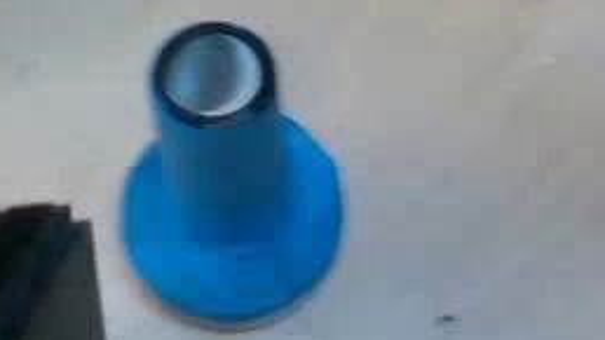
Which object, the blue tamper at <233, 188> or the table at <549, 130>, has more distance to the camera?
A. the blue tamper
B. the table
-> B. the table
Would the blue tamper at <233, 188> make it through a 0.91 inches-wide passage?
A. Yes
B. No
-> B. No
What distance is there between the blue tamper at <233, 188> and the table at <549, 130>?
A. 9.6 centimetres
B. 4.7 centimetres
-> A. 9.6 centimetres
